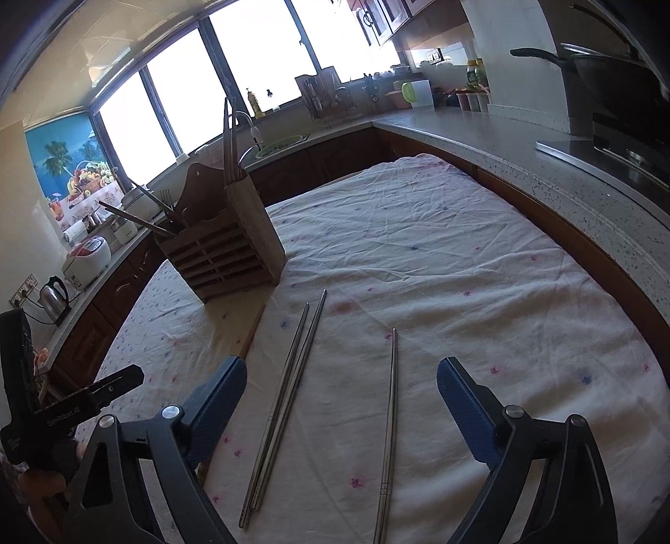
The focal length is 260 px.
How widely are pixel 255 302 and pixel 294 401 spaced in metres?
0.16

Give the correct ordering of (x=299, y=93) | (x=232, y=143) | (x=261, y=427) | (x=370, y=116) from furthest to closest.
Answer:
1. (x=299, y=93)
2. (x=370, y=116)
3. (x=232, y=143)
4. (x=261, y=427)

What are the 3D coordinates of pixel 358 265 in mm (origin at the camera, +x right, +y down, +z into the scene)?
(21, -25, 294)

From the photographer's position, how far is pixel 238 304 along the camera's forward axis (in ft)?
1.04

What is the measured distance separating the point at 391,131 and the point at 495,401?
97.9 centimetres

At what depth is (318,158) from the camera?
1.19m

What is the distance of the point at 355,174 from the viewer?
0.55 m

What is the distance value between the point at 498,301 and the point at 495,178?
9.93 inches

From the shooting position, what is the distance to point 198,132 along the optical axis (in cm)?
158.4

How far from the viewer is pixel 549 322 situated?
15.4cm

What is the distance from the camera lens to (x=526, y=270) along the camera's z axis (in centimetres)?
20.0

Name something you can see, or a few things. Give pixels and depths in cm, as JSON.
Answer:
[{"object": "single metal chopstick", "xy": [390, 423], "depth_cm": 15.1}, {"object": "stone counter", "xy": [545, 168], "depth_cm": 23.0}]

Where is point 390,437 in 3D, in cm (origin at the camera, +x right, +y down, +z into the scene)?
(3.2, 9.6, 14.3)

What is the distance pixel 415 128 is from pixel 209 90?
182.5 centimetres

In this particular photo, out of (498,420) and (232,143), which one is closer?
(498,420)

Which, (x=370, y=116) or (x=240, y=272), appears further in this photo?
(x=370, y=116)

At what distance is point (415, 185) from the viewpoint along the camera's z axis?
1.366 feet

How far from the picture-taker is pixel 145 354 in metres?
0.31
